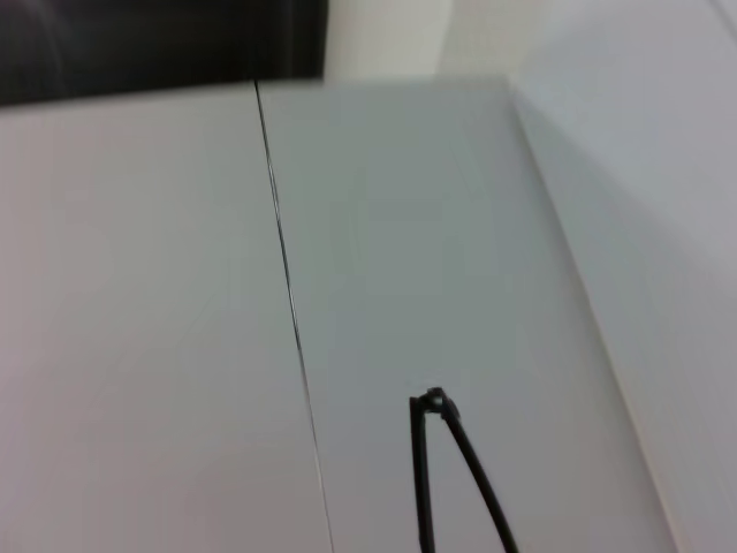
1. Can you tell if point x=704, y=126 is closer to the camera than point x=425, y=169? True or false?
True
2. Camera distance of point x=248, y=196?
94.9 centimeters
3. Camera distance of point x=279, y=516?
77.4 centimeters
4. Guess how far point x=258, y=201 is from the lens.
95.0 centimeters
